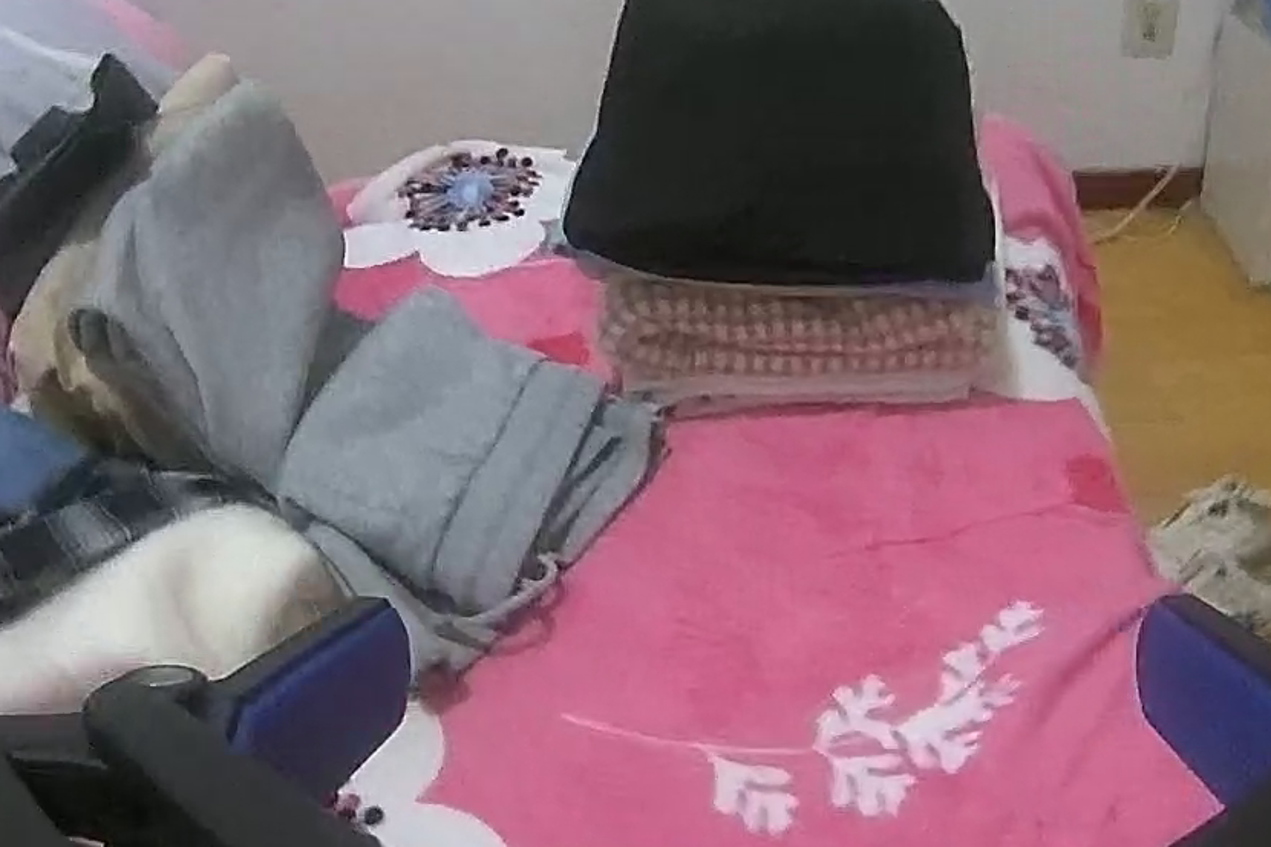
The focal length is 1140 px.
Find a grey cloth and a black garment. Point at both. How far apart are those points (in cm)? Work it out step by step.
Grey cloth: at (443, 463), depth ≈ 66.2 cm
Black garment: at (783, 138), depth ≈ 70.3 cm
Gap across the image ≈ 28.5 cm
Depth gap = 70.3 − 66.2 = 4.1 cm
Distance = √(gap across the image² + depth gap²) = √(28.5² + 4.1²) = 28.8 cm
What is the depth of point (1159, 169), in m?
1.74
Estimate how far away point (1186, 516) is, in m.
1.16
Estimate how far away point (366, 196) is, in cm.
97.1
